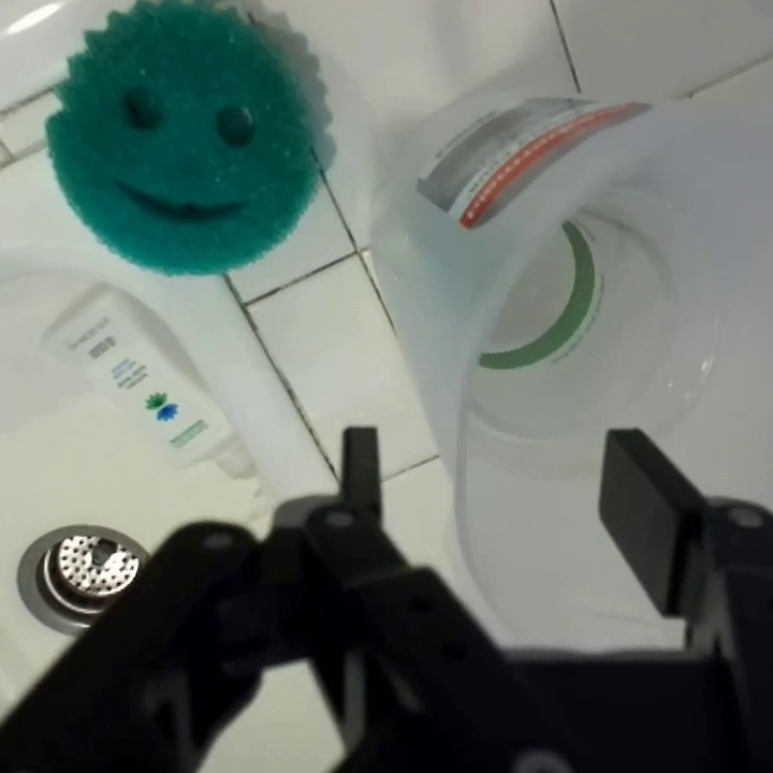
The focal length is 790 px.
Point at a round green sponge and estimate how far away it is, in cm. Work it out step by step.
Location: (184, 156)
Edge pixels: (46, 137), (331, 137)
Size in the image = 331 - 46 = 285 px
Real size ≈ 11.0 cm
Distance = focal length × real size / size in the image = 790 × 11.0 / 285 = 30.5 cm
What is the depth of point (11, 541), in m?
0.610
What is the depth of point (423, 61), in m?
0.315
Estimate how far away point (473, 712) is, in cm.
7.6
